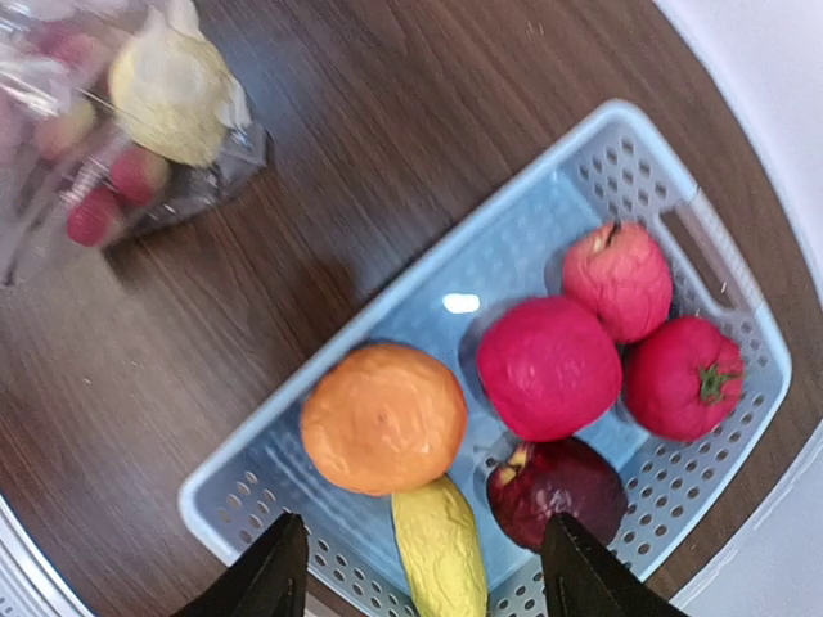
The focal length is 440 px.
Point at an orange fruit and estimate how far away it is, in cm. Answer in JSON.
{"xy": [383, 418], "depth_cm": 19.6}
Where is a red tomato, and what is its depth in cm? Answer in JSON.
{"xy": [684, 372], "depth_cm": 21.1}
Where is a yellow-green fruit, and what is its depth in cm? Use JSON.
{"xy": [435, 530], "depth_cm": 21.4}
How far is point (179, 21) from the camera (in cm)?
16.4
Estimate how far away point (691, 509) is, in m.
0.199
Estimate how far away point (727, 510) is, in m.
0.293
